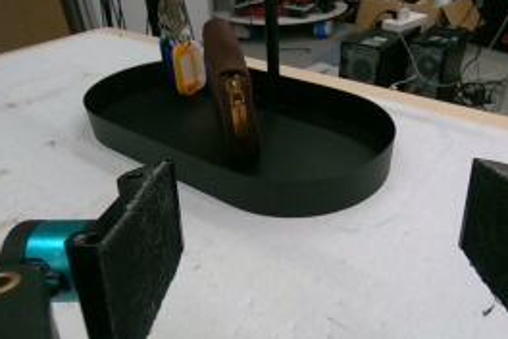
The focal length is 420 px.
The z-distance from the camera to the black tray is 386 millimetres.
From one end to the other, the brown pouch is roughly 117 millimetres.
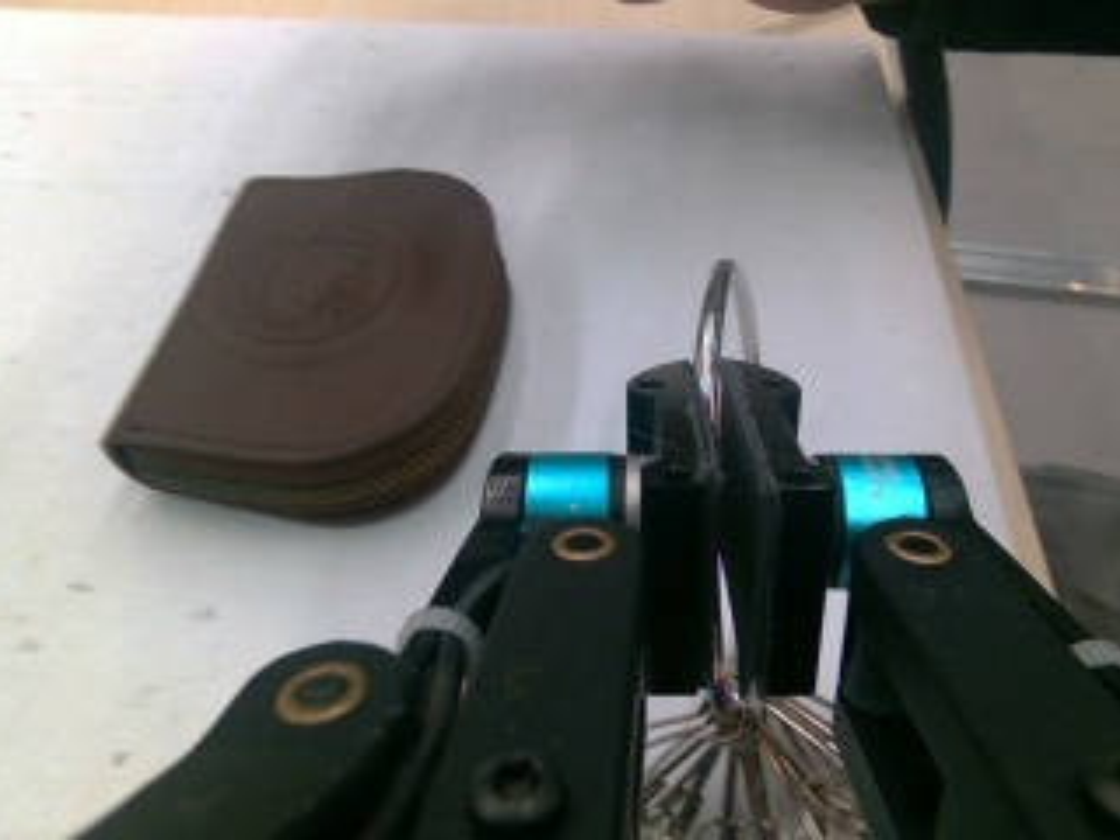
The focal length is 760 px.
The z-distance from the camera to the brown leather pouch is 174 millimetres.
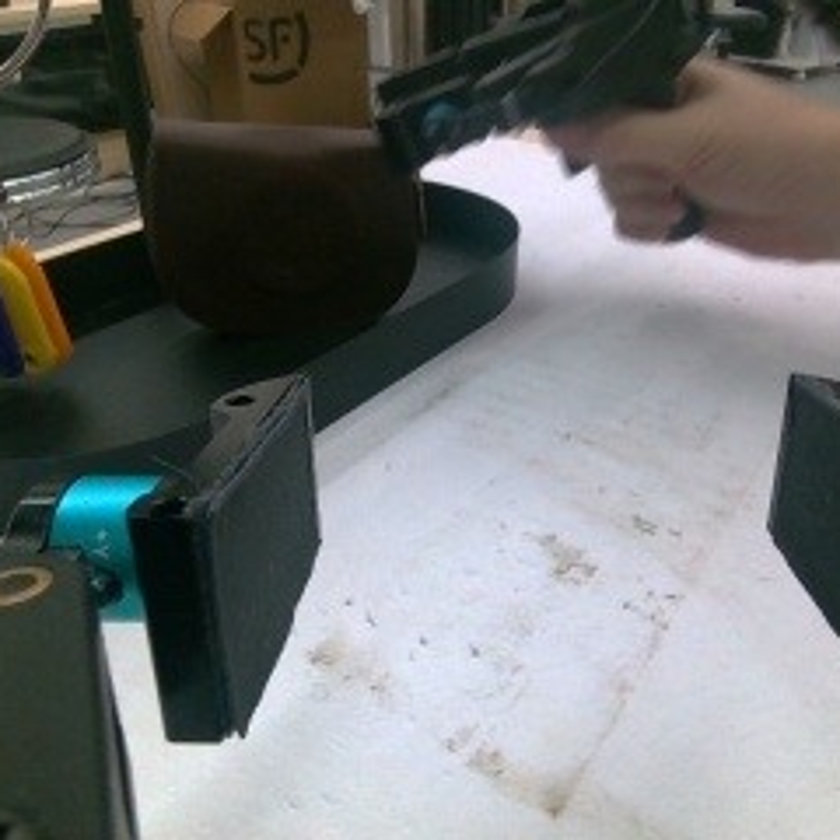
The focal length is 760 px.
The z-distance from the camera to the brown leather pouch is 296 millimetres.
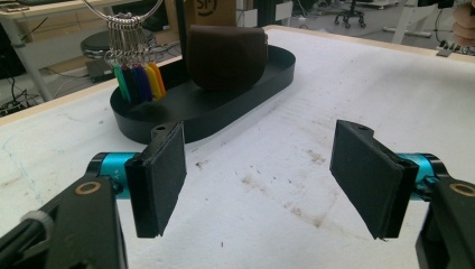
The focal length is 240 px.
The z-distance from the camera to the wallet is 313 millimetres.
